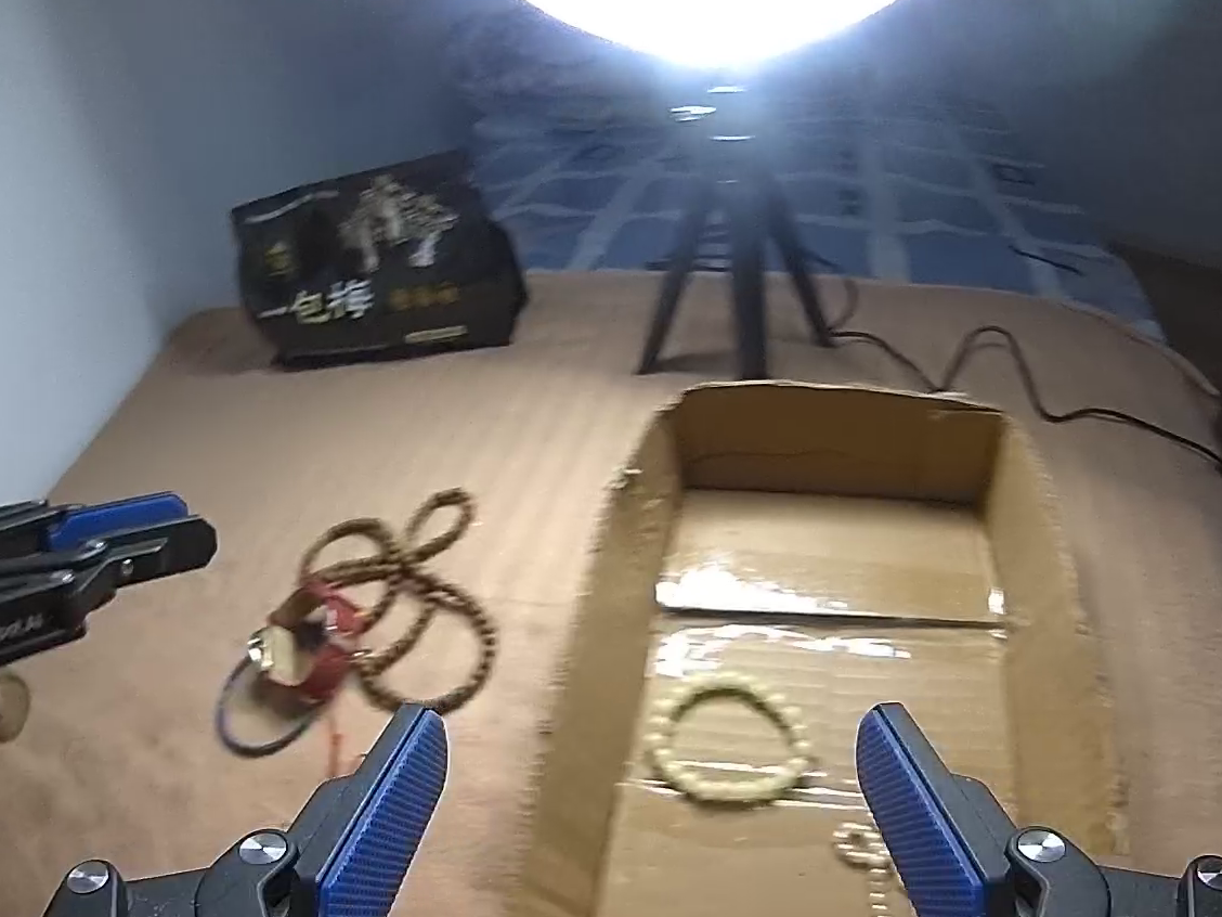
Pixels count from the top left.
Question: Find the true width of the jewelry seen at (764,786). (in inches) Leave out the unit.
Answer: 2.5

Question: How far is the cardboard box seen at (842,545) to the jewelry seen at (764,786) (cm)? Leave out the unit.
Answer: 12.5

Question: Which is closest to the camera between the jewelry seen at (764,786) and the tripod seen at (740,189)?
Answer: jewelry

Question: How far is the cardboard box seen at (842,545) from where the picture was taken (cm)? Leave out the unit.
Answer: 30.5

